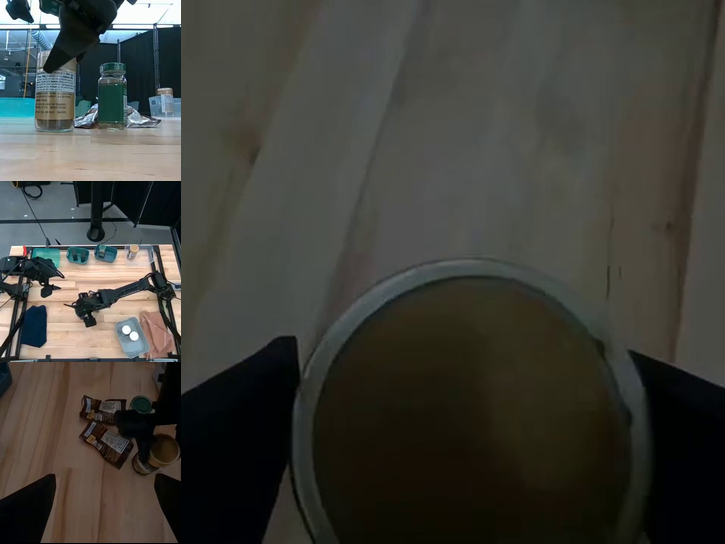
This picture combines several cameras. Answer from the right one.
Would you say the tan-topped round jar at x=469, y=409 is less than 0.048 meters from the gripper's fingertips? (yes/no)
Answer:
Yes
